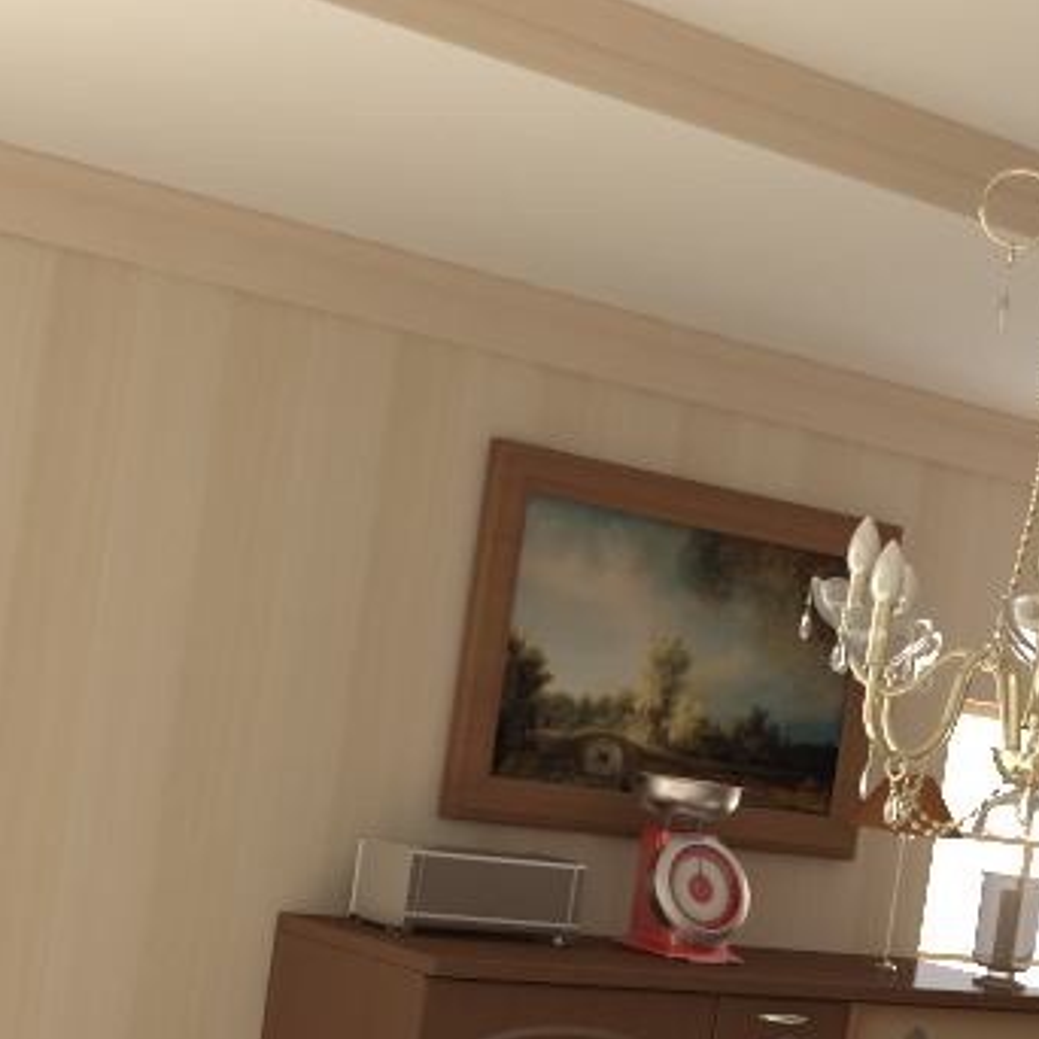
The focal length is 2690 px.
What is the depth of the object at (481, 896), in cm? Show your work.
Endpoints: (353, 880), (581, 905)
True size ≈ 40.1 cm
Size in pixels = sqrt((581 - 353)^2 + (905 - 880)^2) = 229 px
Distance = focal length * true size / size in pixels = 2690 * 40.1 / 229 = 471.0 cm
